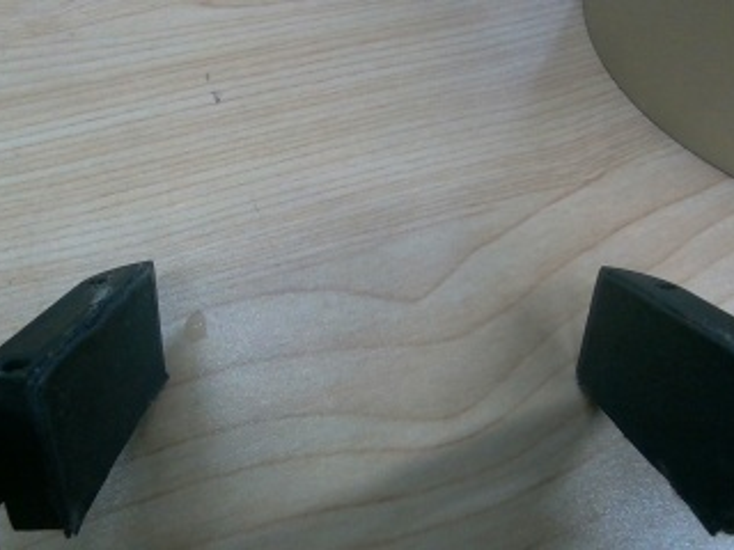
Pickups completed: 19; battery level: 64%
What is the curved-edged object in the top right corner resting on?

The wood-grain surface

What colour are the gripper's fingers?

Black

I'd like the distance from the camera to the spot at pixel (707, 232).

123 mm

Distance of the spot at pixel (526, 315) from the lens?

110 mm

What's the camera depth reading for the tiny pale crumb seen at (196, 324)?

103 mm

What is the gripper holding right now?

The gripper isn't holding anything; its jaws are open and empty.

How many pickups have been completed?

19 pickups have been completed.

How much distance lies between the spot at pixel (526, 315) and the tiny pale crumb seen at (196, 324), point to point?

71 mm

